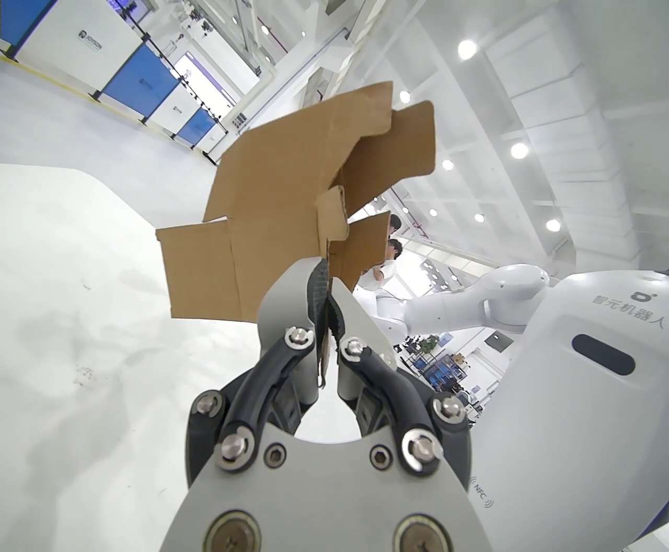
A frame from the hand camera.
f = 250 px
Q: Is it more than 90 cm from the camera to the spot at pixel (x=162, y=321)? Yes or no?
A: No
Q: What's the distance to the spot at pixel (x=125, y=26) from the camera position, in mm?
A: 2588 mm
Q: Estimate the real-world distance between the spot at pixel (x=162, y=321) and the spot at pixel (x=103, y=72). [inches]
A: 175.4 in
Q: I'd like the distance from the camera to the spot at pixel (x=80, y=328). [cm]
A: 26.8 cm
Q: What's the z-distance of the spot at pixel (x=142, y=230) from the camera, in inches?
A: 20.4 in
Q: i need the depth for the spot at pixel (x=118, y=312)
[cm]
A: 32.6 cm
